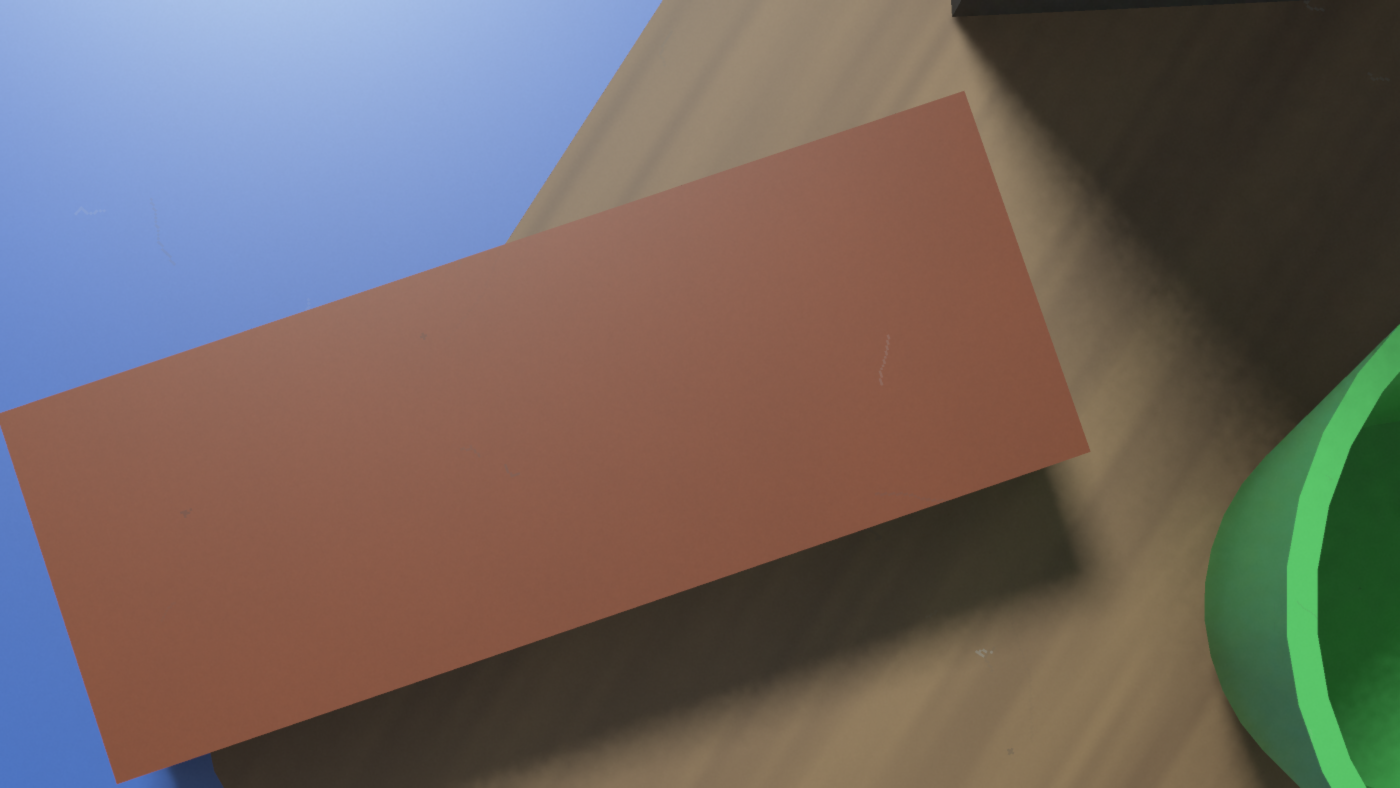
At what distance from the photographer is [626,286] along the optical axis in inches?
13.06

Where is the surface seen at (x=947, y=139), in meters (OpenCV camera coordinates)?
(0.030, -0.030, 0.334)

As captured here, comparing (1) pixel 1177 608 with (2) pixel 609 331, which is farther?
(1) pixel 1177 608

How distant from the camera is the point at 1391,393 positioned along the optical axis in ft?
1.10

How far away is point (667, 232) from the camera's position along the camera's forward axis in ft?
1.09

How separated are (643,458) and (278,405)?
1.71 inches

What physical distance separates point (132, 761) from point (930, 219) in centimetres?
11.4

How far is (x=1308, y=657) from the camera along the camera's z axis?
27.1 centimetres

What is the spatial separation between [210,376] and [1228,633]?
0.12 m

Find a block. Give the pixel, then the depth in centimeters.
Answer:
(540, 436), 33.0 centimeters

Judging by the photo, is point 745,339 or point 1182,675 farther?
point 1182,675

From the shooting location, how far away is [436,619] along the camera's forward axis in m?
0.33

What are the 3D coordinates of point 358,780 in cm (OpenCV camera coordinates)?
(-4.4, 5.0, 36.2)

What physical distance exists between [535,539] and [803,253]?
0.05 m

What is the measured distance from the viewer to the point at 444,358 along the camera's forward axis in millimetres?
330

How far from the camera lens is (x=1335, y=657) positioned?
362 mm

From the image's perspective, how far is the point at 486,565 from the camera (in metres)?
0.33
